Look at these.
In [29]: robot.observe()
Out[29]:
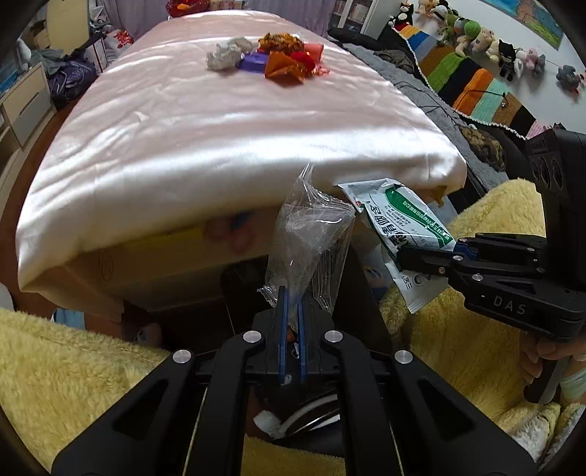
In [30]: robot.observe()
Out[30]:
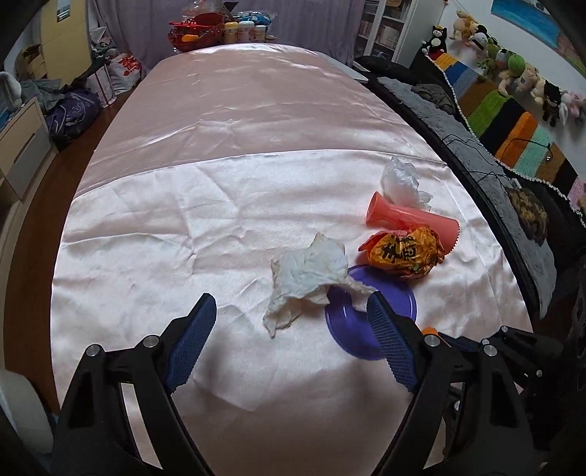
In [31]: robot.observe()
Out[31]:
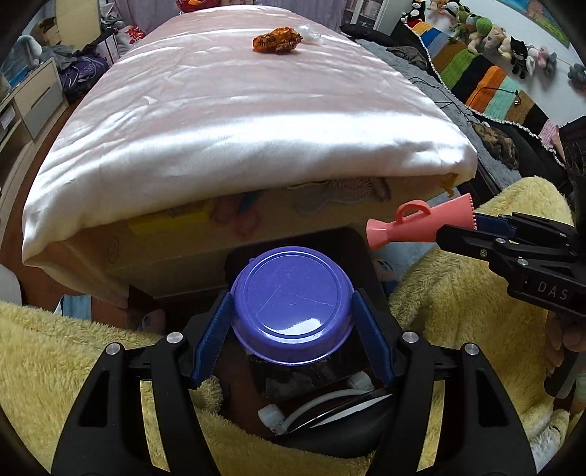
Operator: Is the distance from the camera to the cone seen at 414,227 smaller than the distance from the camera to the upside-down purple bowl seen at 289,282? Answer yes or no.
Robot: no
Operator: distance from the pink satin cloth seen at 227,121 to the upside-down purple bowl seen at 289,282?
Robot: Around 12.4 cm, point to point.
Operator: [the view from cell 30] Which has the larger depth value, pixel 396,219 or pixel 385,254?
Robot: Probably pixel 396,219.
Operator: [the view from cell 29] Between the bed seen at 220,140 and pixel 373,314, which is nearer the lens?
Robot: The bed seen at 220,140 is closer.
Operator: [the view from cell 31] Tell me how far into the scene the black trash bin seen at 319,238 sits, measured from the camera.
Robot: Estimated at 30.9 cm.
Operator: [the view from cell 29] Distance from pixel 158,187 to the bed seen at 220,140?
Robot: Close to 5.9 cm.
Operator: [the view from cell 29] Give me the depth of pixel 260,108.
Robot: About 18.9 cm from the camera.
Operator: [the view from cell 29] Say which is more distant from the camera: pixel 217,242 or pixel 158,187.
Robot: pixel 217,242
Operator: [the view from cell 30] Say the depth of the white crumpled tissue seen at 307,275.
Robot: The white crumpled tissue seen at 307,275 sits about 13.0 cm away.
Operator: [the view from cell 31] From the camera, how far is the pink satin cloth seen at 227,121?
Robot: It's roughly 14.9 cm from the lens.
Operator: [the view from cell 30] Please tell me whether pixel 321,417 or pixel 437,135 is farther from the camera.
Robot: Pixel 437,135 is farther.
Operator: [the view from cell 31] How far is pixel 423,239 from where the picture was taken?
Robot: Around 14.6 cm.
